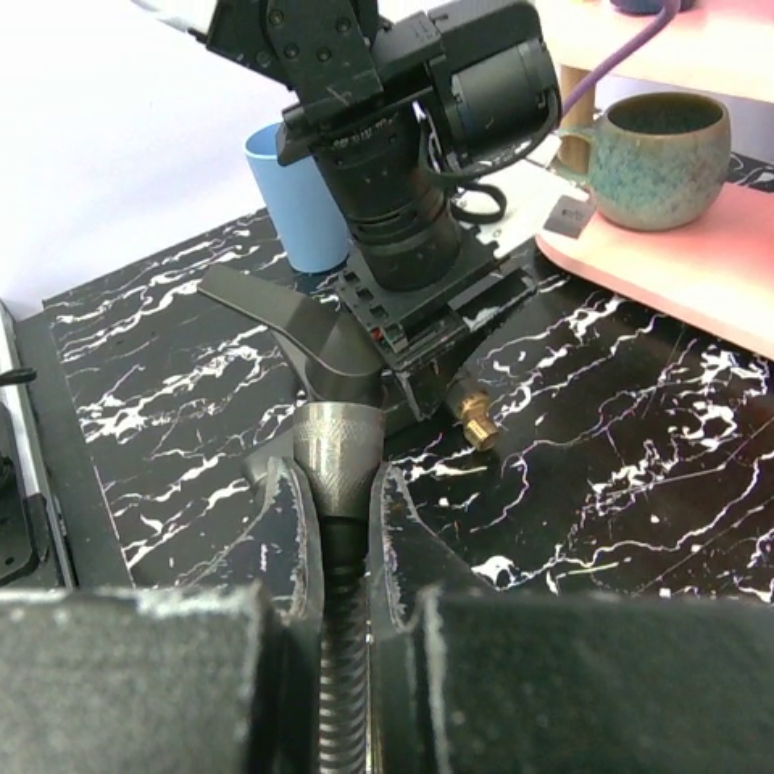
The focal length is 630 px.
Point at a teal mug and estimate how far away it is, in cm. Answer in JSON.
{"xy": [661, 145], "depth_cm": 47.2}
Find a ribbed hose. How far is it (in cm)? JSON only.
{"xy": [345, 616], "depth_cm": 12.8}
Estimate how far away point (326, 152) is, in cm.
29.7
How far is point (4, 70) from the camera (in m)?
0.586
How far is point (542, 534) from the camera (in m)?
0.378
